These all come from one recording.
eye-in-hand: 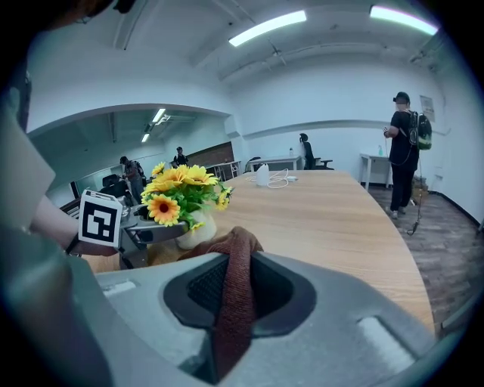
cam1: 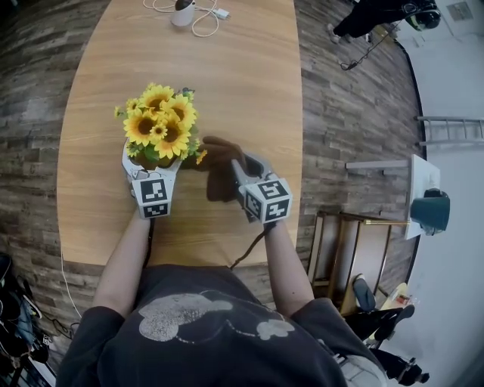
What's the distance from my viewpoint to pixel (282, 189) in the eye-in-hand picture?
0.49m
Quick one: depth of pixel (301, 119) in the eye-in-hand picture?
2.20m
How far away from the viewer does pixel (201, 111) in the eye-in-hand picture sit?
2.26m
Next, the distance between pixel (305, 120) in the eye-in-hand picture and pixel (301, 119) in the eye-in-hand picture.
0.11m
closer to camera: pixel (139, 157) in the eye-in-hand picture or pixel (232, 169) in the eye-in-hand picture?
Pixel (232, 169) in the eye-in-hand picture
